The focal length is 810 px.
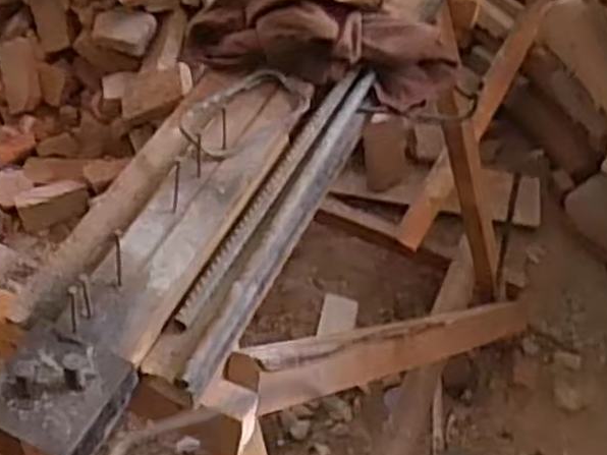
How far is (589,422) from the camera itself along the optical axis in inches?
63.32

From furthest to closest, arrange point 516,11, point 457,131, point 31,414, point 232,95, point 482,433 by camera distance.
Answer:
point 516,11 > point 482,433 > point 457,131 > point 232,95 > point 31,414

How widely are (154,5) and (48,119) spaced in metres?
0.409

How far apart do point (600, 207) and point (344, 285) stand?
0.594 m

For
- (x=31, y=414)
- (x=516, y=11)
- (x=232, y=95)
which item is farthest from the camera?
(x=516, y=11)

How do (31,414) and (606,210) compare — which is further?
(606,210)

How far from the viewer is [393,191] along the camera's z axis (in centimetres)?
193.9

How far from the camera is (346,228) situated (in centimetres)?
186.4

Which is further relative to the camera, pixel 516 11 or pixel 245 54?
pixel 516 11

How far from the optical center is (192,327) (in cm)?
74.5

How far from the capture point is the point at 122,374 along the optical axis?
27.16 inches

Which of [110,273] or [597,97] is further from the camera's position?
[597,97]

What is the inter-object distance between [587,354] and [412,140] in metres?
0.611

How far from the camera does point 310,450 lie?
1.577 m

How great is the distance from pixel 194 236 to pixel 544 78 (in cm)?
132.3

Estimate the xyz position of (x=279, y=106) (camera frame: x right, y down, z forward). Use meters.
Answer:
(-0.027, -0.137, 0.920)

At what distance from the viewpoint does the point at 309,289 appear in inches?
69.40

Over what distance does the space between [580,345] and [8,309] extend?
1.384 metres

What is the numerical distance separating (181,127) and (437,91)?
0.329m

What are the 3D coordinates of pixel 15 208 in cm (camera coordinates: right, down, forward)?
(-65.4, -4.4, 182.7)

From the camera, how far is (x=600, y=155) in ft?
5.944

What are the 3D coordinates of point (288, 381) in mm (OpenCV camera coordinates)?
(-15, 154, 814)

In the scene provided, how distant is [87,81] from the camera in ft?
6.673
